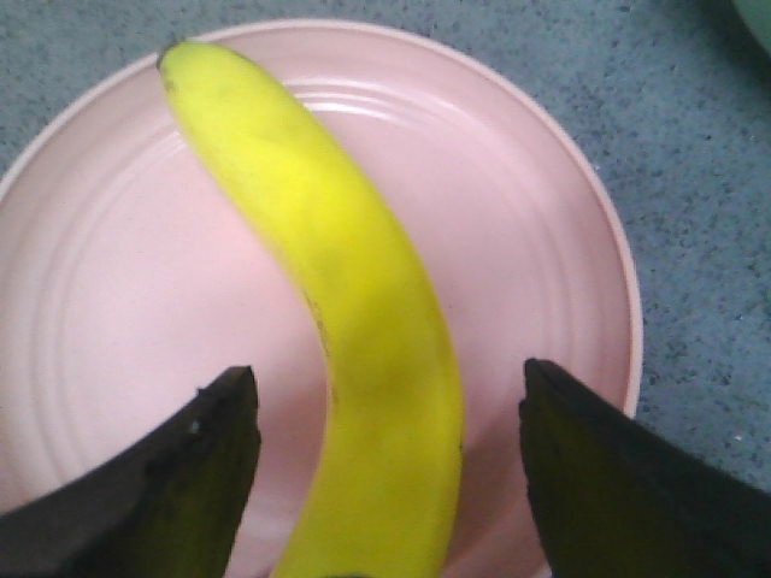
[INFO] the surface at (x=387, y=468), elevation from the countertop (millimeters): 41
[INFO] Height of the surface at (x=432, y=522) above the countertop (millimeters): 37
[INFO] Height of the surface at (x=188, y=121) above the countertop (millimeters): 42
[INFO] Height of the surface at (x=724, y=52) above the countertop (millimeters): 0
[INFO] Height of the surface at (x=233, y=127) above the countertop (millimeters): 48
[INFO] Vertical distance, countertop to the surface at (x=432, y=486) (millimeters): 39
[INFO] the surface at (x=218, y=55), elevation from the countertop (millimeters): 46
